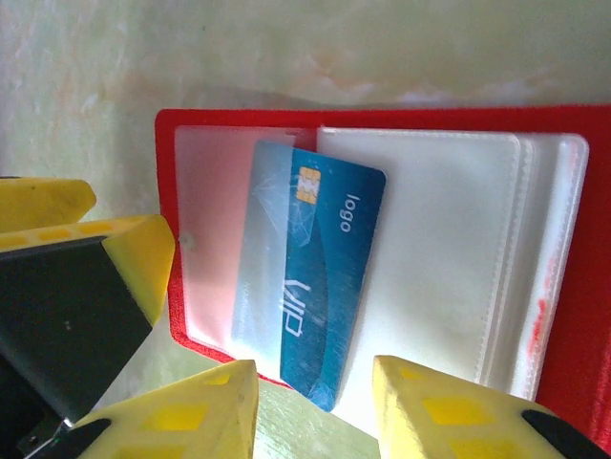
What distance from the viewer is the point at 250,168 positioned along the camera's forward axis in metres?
0.14

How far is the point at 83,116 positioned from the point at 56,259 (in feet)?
0.67

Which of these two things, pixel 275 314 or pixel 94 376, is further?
pixel 275 314

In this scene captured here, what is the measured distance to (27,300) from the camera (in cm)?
9.5

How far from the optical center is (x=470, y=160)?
0.09 m

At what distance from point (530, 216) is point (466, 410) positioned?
46 mm

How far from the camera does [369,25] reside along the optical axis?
0.11 m

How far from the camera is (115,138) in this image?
23.1 cm

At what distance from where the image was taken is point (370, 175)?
0.354 feet

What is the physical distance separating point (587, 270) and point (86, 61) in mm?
292

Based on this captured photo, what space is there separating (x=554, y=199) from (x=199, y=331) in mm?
146

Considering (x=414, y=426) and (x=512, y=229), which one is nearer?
(x=414, y=426)

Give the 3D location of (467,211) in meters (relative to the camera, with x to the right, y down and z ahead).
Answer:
(0.040, -0.005, 0.094)

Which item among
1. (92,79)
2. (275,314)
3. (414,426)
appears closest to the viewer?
(414,426)

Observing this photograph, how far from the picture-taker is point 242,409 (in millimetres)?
76

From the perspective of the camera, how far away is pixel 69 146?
0.28 meters

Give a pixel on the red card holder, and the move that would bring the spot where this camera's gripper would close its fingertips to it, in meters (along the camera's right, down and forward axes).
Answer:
(563, 316), offset (0.058, -0.017, -0.007)

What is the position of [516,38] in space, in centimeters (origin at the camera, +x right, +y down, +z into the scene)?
(5.0, -4.6, 8.9)
